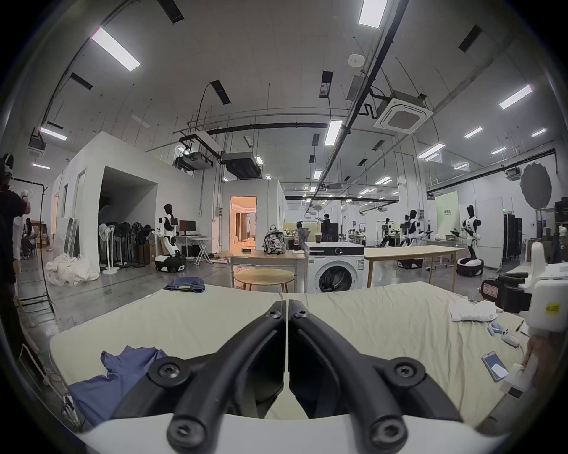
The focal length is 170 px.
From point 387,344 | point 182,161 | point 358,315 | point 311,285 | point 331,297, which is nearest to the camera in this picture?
point 387,344

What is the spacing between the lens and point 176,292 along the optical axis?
891 millimetres

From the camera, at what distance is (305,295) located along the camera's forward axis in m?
1.068

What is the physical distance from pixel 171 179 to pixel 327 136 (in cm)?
497.7

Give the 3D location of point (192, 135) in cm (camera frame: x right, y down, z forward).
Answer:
(-256.0, -256.8, 378.2)

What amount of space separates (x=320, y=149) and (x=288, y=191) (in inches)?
110.20

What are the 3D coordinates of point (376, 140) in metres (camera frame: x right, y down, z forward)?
(4.331, -4.083, 6.498)

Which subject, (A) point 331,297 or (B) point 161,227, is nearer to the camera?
(A) point 331,297

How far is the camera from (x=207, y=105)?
177.86 inches

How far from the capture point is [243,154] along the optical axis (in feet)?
17.089

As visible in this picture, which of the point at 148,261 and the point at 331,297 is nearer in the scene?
the point at 331,297

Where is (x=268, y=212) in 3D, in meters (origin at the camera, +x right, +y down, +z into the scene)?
(-0.623, -0.607, 6.708)

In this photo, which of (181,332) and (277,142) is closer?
(181,332)

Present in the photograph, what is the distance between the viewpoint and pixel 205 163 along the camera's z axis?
17.918 feet

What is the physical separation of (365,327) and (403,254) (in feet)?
4.470

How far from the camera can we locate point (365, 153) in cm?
789.8

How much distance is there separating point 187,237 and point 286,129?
227.16 inches

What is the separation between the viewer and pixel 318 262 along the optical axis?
1618 mm

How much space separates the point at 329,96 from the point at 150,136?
7.663m

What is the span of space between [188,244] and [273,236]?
442.6 centimetres

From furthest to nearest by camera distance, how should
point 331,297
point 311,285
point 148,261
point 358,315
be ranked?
point 148,261 > point 311,285 > point 331,297 > point 358,315

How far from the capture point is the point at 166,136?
5572 mm

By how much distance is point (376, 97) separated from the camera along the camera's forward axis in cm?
223.7
